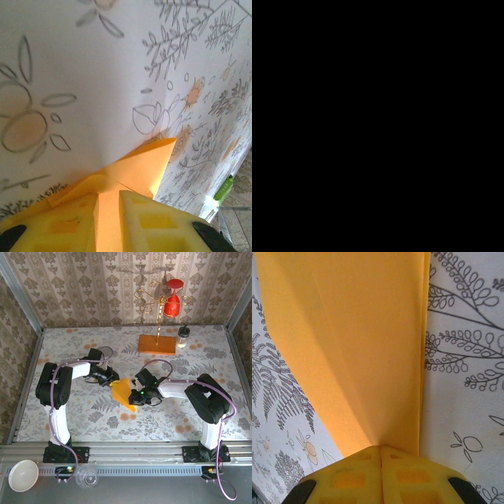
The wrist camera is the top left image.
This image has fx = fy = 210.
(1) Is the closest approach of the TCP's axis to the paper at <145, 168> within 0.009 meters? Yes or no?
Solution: no
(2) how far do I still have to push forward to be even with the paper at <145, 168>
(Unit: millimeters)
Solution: Around 22 millimeters forward.
